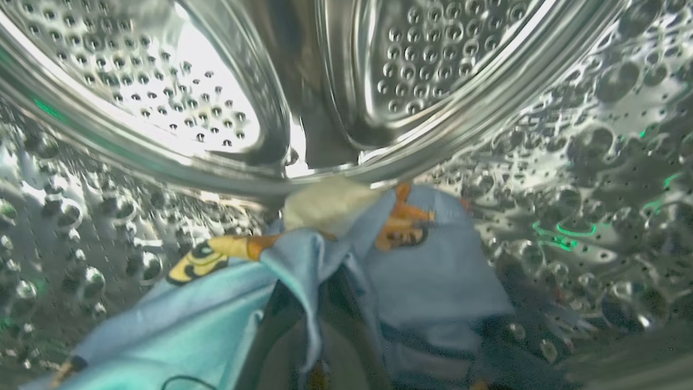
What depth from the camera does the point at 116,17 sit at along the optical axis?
0.878 ft

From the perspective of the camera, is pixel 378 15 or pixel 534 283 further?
pixel 378 15

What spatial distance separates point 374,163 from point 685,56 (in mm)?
229

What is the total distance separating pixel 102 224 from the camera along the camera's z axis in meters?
0.265

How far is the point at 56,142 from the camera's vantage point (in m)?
0.279

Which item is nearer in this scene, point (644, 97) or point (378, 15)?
point (644, 97)

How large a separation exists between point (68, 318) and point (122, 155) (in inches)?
6.77

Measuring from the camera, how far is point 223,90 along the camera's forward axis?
0.318 metres

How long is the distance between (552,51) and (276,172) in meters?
0.260

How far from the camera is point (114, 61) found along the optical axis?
0.955 feet

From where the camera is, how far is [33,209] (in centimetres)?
23.2

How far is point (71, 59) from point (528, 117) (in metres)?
0.379

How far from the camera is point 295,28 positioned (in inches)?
11.13

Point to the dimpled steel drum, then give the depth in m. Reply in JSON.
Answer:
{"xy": [95, 51], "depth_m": 0.284}

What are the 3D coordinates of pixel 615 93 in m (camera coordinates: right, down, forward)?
(0.160, -0.060, 0.227)

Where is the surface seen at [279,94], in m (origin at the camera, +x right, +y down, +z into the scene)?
(-0.060, -0.090, 0.320)

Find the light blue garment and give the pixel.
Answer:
(183, 334)

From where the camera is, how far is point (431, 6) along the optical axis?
294 mm

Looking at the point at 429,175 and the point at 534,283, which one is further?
the point at 429,175
